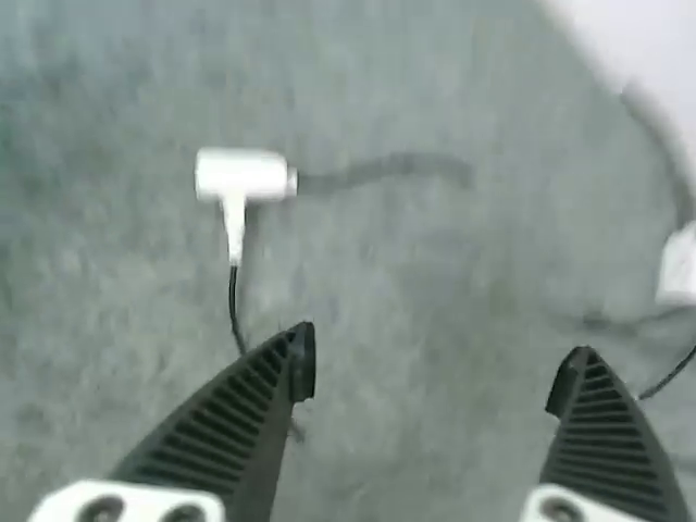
The estimated depth of point (102, 170) from the camera is twenty-eight centimetres.
The estimated depth of point (278, 191) from the camera is thirty centimetres.
The estimated depth of point (283, 191) from the camera is thirty centimetres.
The estimated depth of point (381, 258) from the camera is thirty-three centimetres.
The estimated depth of point (178, 178) from the camera is twenty-nine centimetres.
The estimated depth of point (675, 99) from the camera is thirty-seven centimetres.
Point (532, 305) sits thirty-six centimetres from the camera.
From point (283, 191) to point (675, 99) it is thirty-one centimetres.
